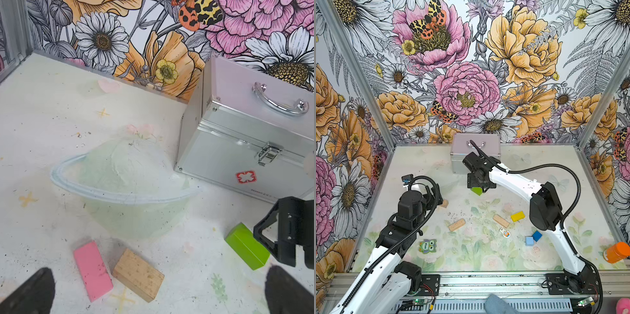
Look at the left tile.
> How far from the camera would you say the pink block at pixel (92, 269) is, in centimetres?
27 cm
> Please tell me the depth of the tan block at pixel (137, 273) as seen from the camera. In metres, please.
0.27 m
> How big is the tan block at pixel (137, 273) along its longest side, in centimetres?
6 cm
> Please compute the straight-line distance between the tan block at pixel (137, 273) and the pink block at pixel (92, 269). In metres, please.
0.06 m
